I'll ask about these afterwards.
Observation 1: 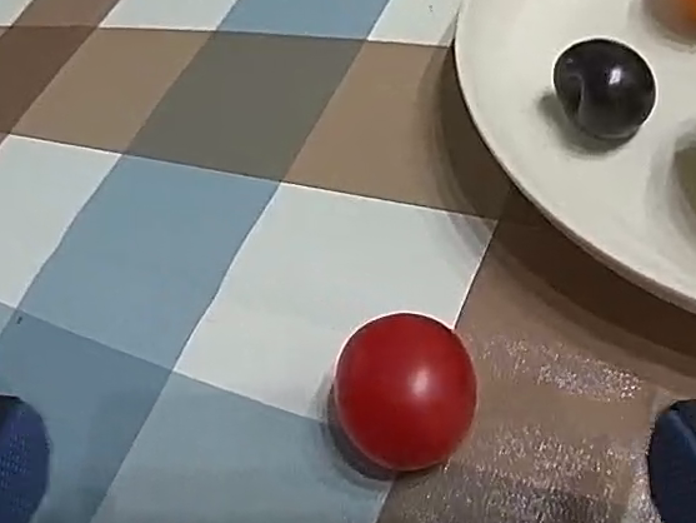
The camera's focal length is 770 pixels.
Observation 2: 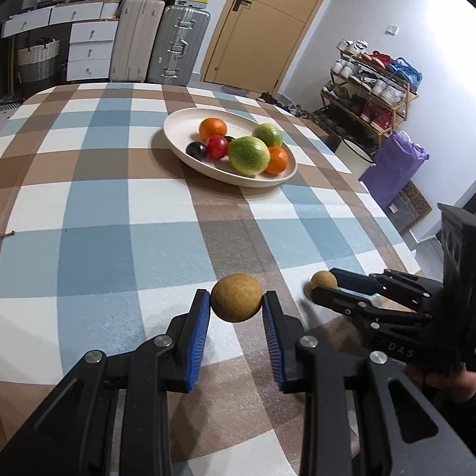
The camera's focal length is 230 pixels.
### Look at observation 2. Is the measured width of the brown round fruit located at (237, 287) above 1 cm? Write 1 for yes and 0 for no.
1

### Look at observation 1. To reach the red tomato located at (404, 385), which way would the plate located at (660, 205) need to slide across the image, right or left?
left

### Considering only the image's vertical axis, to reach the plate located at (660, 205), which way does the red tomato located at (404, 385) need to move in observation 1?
up

